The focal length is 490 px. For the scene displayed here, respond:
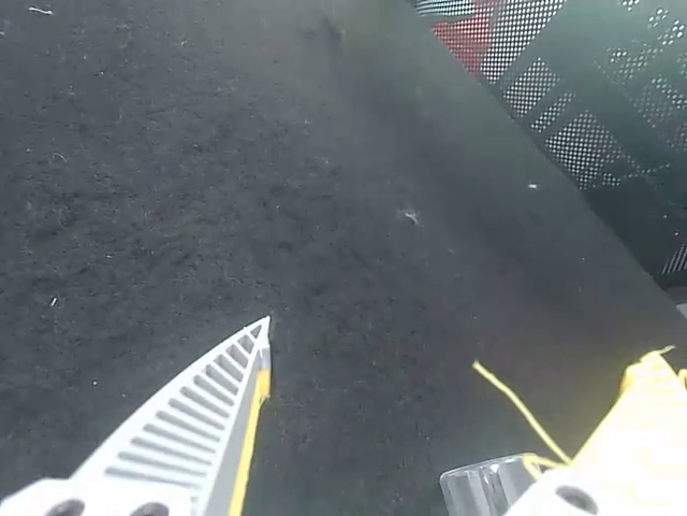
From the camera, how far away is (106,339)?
0.617ft

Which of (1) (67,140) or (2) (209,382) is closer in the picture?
(2) (209,382)

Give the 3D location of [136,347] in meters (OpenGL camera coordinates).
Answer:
(-0.076, -0.037, -0.191)

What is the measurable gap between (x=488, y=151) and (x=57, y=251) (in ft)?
1.067

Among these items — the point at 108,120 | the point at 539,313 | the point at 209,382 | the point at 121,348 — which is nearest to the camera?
the point at 209,382

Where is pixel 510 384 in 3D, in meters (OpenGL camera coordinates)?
(0.099, -0.073, -0.272)

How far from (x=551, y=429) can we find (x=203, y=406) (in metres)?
0.235

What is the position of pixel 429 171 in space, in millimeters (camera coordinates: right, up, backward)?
(70, 57, -348)

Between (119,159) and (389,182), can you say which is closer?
(119,159)

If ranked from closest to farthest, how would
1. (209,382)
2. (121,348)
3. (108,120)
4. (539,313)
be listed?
(209,382) < (121,348) < (108,120) < (539,313)

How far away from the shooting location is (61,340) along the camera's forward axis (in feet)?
0.593

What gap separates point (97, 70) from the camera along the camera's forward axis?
10.14 inches

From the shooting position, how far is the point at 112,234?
0.695 feet

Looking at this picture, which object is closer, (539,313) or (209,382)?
(209,382)

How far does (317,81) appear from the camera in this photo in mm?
342

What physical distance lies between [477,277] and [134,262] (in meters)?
0.202

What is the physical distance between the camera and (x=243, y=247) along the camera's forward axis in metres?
0.239

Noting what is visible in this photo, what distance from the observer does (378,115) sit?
356mm

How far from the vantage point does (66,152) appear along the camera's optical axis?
22.4cm

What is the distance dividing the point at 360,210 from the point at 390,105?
121mm

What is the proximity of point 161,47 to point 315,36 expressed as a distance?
0.425 ft

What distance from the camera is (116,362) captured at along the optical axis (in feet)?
0.607
